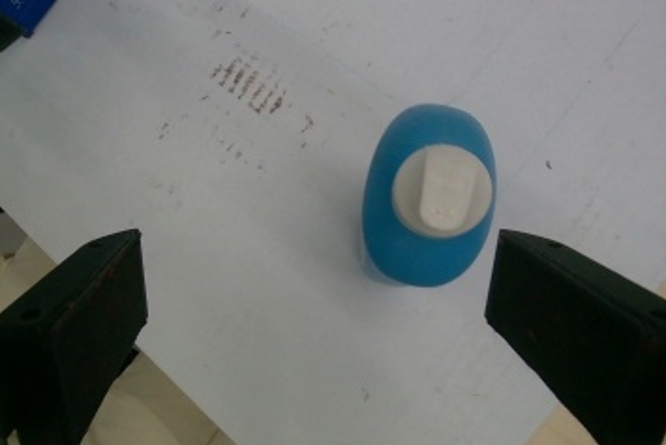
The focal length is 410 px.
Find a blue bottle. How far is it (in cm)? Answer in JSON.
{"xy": [430, 183], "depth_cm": 13.4}
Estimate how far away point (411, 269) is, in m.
0.166
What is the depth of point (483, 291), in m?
0.307
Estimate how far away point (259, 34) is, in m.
0.366
